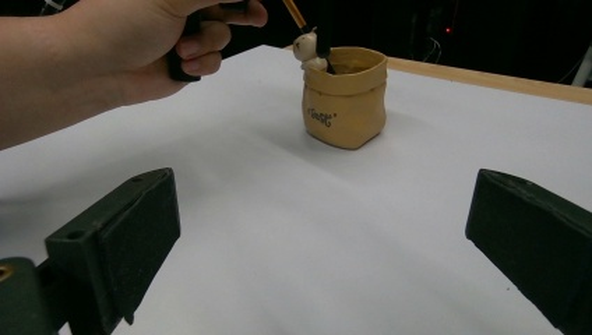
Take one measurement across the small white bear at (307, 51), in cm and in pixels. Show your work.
True size ≈ 3.0 cm
Edge pixels: (301, 34), (314, 67)
Size in pixels = sqrt((314 - 301)^2 + (67 - 34)^2) = 35 px
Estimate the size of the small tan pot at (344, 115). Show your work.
True size ≈ 10.2 cm
Edge pixels: (342, 147), (345, 48)
Size in pixels = sqrt((345 - 342)^2 + (147 - 48)^2) = 99 px
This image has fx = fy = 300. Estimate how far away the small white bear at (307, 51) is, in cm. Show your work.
Distance = focal length * true size / size in pixels = 300 * 3.0 / 35 = 25.7 cm
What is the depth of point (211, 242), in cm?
22.7
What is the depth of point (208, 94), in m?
0.460
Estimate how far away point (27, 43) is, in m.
0.186
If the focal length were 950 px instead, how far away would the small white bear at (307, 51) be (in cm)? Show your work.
Distance = focal length * true size / size in pixels = 950 * 3.0 / 35 = 81.4 cm
